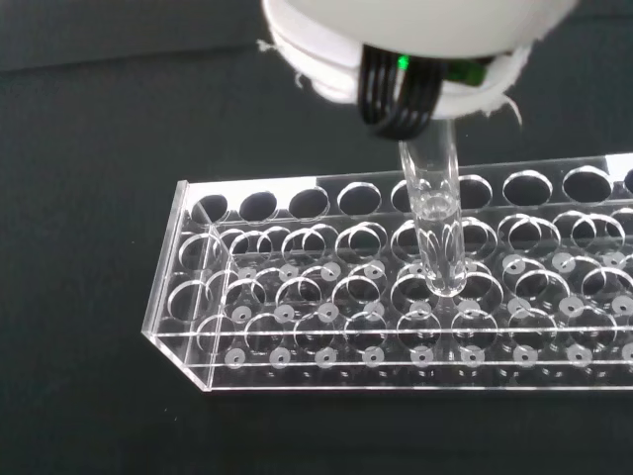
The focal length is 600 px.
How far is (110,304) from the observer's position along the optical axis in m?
0.344

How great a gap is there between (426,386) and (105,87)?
31.9 centimetres

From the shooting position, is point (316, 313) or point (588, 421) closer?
point (588, 421)

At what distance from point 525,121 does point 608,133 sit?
4.6 cm

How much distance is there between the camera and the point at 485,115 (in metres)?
0.370

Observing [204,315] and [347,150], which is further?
[347,150]

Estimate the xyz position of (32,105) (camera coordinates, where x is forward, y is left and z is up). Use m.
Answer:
(0.452, 0.213, 0.099)

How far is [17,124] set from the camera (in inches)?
17.45

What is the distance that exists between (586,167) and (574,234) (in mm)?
58

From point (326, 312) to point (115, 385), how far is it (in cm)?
11.7

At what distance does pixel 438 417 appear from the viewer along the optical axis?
279 mm

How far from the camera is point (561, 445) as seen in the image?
264mm

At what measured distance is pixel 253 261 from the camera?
12.92 inches

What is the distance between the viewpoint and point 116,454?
0.297m

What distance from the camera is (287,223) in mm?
322

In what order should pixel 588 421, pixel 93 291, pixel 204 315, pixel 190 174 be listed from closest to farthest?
pixel 588 421
pixel 204 315
pixel 93 291
pixel 190 174

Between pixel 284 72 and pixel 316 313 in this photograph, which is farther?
pixel 284 72

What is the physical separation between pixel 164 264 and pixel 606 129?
0.258 metres

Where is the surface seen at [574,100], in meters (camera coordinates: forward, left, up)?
(0.365, -0.152, 0.083)

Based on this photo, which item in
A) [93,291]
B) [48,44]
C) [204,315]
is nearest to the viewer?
[204,315]

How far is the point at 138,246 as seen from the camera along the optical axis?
0.363 meters

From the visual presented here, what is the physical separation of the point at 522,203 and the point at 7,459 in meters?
0.296

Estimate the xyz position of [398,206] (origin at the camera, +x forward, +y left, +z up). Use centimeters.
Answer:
(32.2, -4.2, 1.7)
